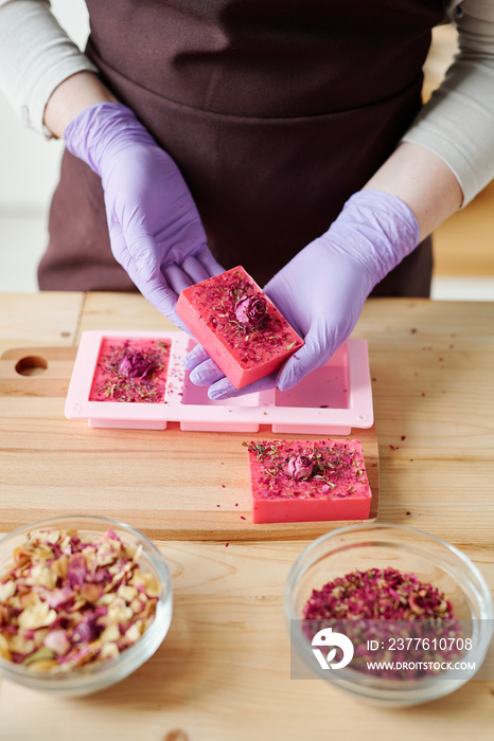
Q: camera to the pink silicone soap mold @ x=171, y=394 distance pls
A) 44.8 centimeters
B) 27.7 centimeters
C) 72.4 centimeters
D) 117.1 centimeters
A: C
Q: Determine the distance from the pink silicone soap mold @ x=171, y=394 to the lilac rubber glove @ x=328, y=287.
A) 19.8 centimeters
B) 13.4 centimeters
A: B
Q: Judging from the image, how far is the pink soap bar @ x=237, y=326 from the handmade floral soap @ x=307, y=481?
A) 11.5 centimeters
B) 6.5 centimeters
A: A
